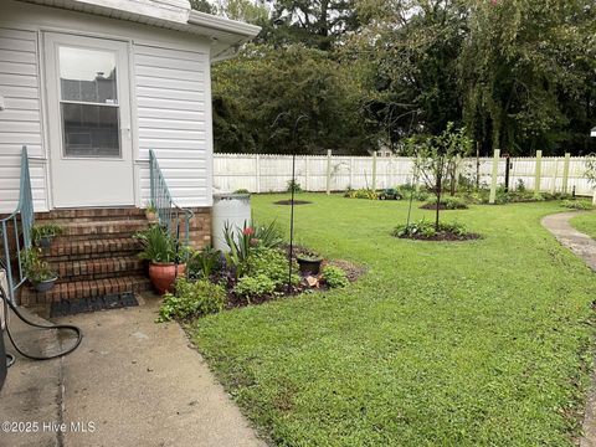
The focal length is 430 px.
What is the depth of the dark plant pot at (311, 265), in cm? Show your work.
Opposite edges: (296, 261), (322, 261)
True size ≈ 31.2 cm
Size in pixels = 322 − 296 = 26 px
Distance from the camera = focal length × true size / size in pixels = 430 × 31.2 / 26 = 516.0 cm
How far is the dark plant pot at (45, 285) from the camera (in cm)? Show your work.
Opposite edges: (34, 287), (56, 281)
True size ≈ 23.3 cm
Size in pixels = √((56 − 34)² + (287 − 281)²) = 23 px
Distance from the camera = focal length × true size / size in pixels = 430 × 23.3 / 23 = 435.6 cm
